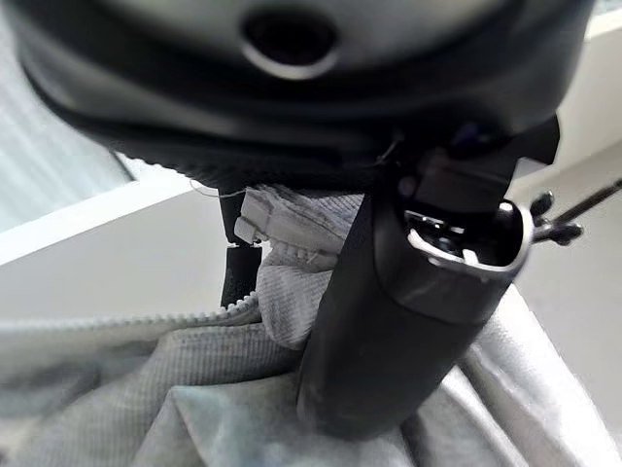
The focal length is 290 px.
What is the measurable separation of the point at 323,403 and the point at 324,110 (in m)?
0.08

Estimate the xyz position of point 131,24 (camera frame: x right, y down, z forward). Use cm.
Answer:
(-2.9, -3.2, 4.3)

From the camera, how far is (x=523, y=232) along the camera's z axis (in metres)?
0.07

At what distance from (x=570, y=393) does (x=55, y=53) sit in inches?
6.36

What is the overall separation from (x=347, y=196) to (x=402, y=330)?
0.04 meters

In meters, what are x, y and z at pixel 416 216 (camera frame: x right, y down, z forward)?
(0.021, -0.007, 0.069)

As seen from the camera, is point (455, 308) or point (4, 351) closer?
point (455, 308)

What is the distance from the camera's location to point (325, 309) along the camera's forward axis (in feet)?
0.27

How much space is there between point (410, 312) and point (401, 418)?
4.4 cm

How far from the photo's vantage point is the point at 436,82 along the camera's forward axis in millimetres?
49

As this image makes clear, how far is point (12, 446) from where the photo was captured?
109 millimetres

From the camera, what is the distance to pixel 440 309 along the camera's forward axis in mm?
65

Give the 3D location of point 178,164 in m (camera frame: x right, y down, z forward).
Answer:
(-0.035, -0.019, 0.070)

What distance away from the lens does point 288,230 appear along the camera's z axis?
0.09 m

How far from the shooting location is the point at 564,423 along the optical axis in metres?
0.10

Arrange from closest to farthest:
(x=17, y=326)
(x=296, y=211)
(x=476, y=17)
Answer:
(x=476, y=17)
(x=296, y=211)
(x=17, y=326)

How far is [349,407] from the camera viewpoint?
86 mm

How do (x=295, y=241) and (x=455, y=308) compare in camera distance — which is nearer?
(x=455, y=308)

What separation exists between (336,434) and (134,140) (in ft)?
0.32

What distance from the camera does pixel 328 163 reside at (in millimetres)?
69

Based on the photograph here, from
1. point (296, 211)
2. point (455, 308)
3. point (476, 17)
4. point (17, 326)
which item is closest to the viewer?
point (476, 17)

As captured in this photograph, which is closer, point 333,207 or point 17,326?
point 333,207

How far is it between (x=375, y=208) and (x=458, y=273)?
0.89 inches
